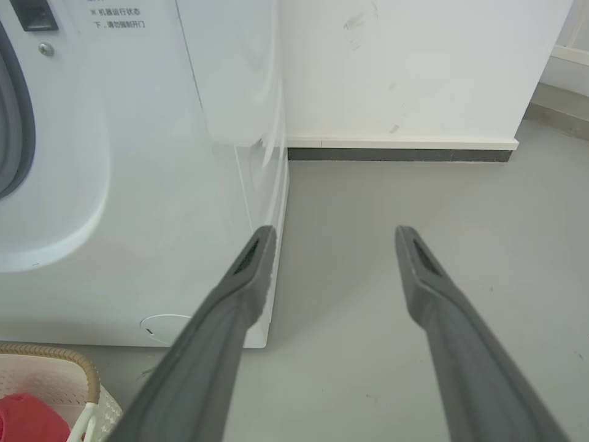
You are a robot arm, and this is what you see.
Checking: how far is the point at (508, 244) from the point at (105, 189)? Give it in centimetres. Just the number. 76.1
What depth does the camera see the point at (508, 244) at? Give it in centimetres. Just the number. 64.6
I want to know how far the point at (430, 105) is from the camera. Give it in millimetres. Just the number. 792
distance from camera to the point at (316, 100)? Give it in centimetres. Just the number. 82.9
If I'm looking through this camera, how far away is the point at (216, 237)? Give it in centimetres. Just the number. 31.4
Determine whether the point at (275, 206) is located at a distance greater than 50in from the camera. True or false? false
